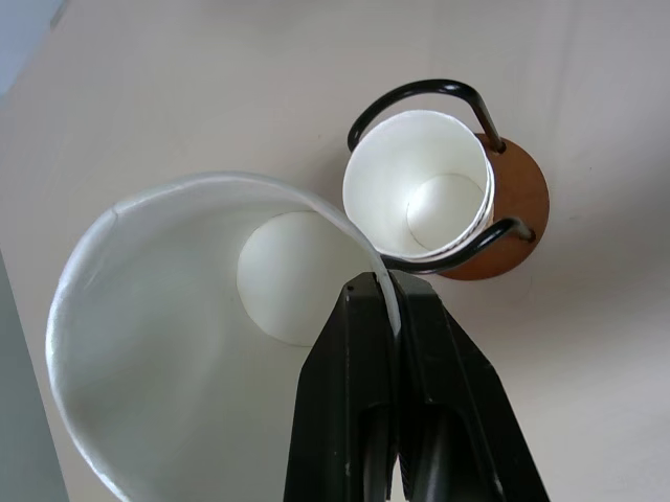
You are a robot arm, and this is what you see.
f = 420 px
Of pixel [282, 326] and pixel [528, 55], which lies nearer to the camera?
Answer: pixel [282, 326]
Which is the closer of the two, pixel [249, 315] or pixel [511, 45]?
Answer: pixel [249, 315]
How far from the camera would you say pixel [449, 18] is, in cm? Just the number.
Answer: 30.5
